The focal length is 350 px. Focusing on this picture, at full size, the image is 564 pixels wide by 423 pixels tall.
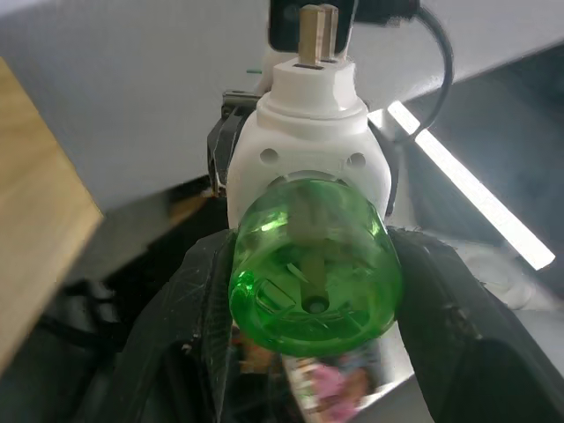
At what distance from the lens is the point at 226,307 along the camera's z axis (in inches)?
3.10

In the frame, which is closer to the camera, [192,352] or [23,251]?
[192,352]

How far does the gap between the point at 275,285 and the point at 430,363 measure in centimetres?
3.5

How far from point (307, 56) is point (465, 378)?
0.088 metres

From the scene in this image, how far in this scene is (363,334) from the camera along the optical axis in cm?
8.2

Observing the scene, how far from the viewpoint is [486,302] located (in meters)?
0.064

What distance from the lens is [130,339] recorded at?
64 millimetres

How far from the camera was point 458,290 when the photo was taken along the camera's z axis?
6.5 cm

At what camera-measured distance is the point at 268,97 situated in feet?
0.352

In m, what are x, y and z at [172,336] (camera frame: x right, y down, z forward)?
(-0.019, 0.022, 0.061)

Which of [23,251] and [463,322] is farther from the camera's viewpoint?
[23,251]

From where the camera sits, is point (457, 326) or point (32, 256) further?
point (32, 256)

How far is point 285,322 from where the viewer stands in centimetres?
8.1

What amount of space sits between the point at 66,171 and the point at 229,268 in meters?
0.503

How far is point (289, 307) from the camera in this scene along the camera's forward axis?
0.079 meters

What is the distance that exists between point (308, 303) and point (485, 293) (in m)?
0.035

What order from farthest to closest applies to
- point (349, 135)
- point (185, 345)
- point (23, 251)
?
point (23, 251)
point (349, 135)
point (185, 345)

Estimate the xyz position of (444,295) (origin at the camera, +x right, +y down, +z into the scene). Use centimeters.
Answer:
(3.1, 1.6, 6.5)

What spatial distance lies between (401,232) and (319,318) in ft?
0.100

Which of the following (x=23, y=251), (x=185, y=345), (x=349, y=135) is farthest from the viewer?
(x=23, y=251)

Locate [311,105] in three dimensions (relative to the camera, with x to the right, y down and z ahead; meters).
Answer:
(0.009, -0.028, 0.097)

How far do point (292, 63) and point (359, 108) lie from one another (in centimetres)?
2.4

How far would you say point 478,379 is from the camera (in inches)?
2.40
